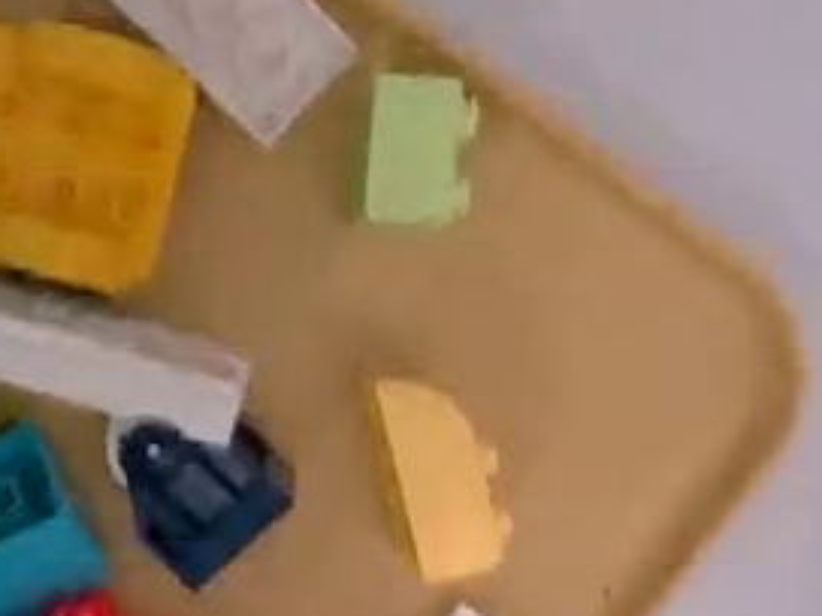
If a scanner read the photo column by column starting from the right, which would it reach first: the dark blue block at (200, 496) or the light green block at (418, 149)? the light green block
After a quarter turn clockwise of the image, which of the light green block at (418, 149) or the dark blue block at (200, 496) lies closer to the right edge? the light green block
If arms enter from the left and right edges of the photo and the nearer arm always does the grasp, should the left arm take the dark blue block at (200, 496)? yes
